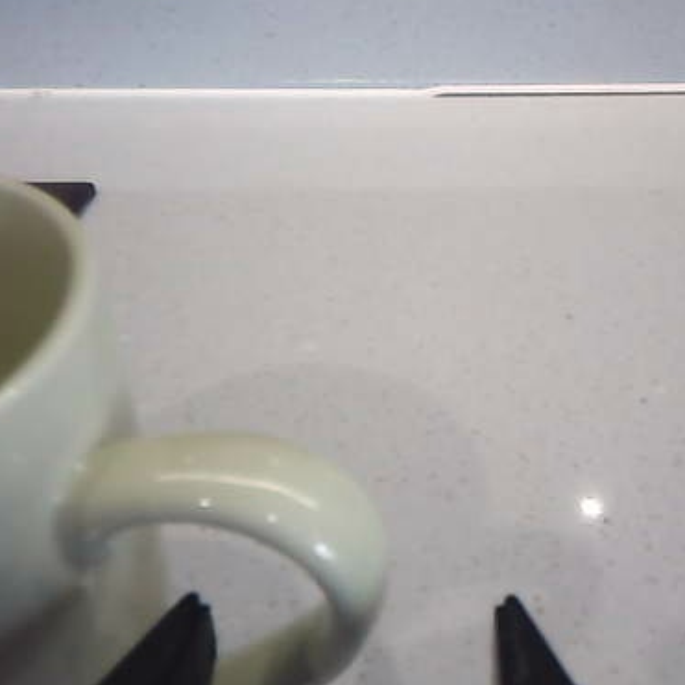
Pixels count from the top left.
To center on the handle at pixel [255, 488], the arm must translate left.
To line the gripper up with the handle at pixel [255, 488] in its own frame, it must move 13 millimeters up.
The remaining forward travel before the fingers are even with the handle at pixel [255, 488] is 9 millimeters.
